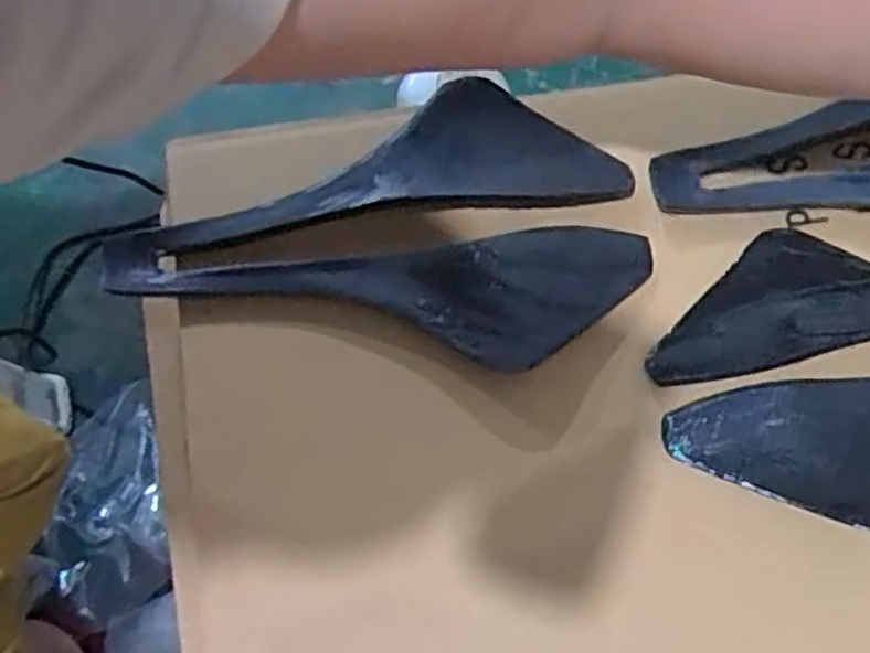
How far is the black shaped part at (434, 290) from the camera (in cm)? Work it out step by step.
Endpoints: (103, 283), (650, 276)
True span: about 23.7 cm
Span in pixels = sqrt((650 - 103)^2 + (283 - 276)^2) = 547 px
Focal length: about 830 px
Distance from the camera = focal length * true span / span in pixels = 830 * 23.7 / 547 = 36.0 cm
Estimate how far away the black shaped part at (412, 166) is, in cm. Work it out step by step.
Endpoints: (133, 236), (634, 176)
True span: about 23.0 cm
Span in pixels = sqrt((634 - 133)^2 + (236 - 176)^2) = 505 px
Distance from the camera = focal length * true span / span in pixels = 830 * 23.0 / 505 = 37.8 cm
